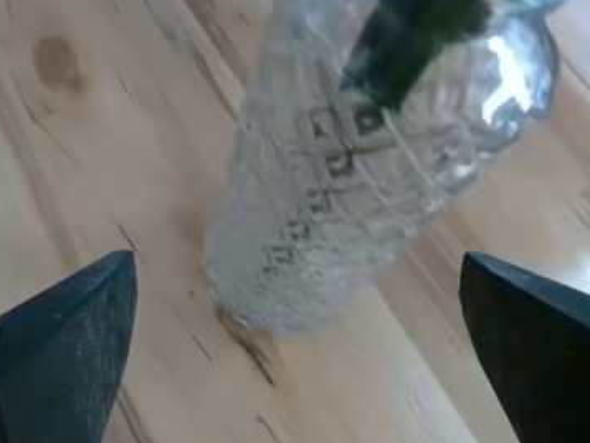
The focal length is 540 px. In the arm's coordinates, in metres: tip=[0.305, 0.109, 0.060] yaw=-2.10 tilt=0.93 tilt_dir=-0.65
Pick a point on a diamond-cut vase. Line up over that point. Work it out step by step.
Diamond-cut vase: pixel (380, 129)
Going straight down, the gripper lands at: (241, 359)
Gap right in the image ≈ 0.008 m
Gap up in the image ≈ 0.015 m
Image right, in the arm's axes = (cos(yaw), sin(yaw)) = (cos(-2.10), sin(-2.10)) = (-0.505, -0.863)
Image up, in the arm's axes = (-sin(yaw), cos(yaw)) = (0.863, -0.505)
Move = gap right · image right + gap up · image up = 0.008 · (-0.505, -0.863) + 0.015 · (0.863, -0.505) = (0.009, -0.014) m
Target = tip + move = (0.305, 0.109) + (0.009, -0.014) = (0.314, 0.095) m
Length of the move = √(0.009² + (-0.014)²) = 0.017 m
Already lined up (within 0.02 m)? 0.017 < 0.02, so yes
